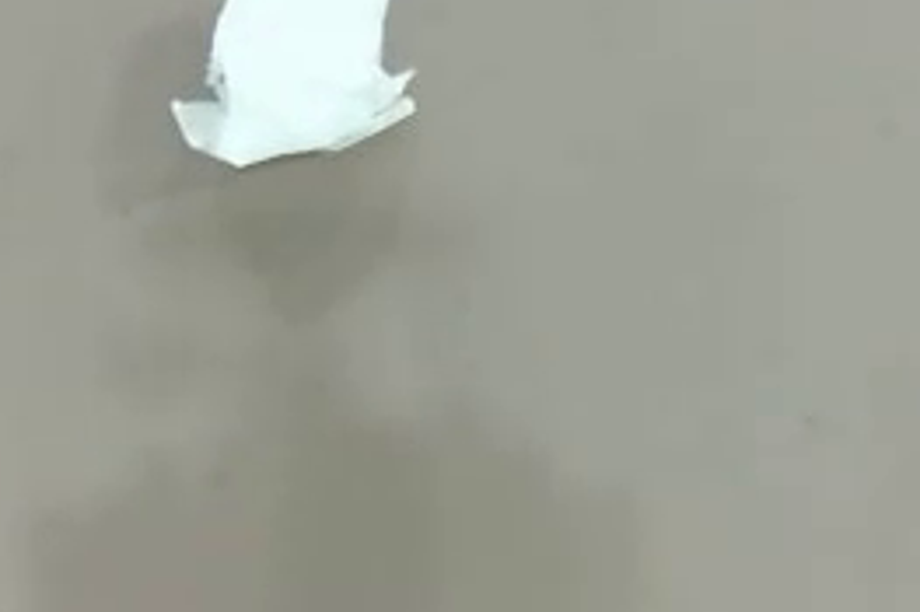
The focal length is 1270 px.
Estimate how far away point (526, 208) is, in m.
0.34
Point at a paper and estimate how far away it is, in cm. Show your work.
Position in the image: (299, 85)
Edges: (174, 120), (382, 27)
Size in pixels = sqrt((382 - 174)^2 + (120 - 27)^2) = 228 px
Actual size ≈ 5.7 cm
Distance = focal length * actual size / size in pixels = 1270 * 5.7 / 228 = 31.8 cm
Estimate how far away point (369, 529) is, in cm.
33.6
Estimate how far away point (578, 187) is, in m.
0.34
